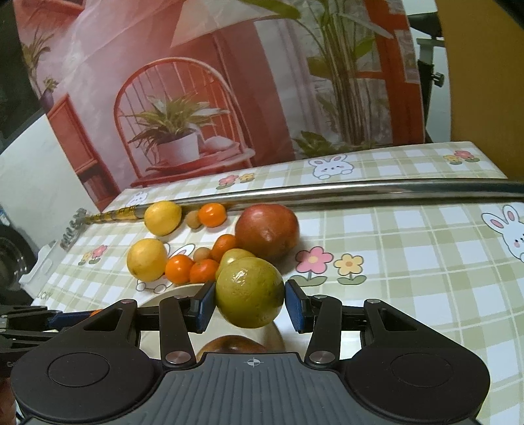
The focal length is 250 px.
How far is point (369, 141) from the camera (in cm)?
57.3
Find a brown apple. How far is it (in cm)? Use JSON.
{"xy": [231, 344], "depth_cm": 13.4}
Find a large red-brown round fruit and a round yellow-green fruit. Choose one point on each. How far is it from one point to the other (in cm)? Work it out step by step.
Large red-brown round fruit: at (267, 230), depth ≈ 24.9 cm
Round yellow-green fruit: at (250, 292), depth ≈ 12.1 cm
Offset across the image ≈ 3.5 cm
Depth offset = 24.9 - 12.1 = 12.8 cm
Distance = √(offset across the image² + depth offset²) = √(3.5² + 12.8²) = 13.3 cm
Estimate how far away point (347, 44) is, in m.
0.43
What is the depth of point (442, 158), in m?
0.32
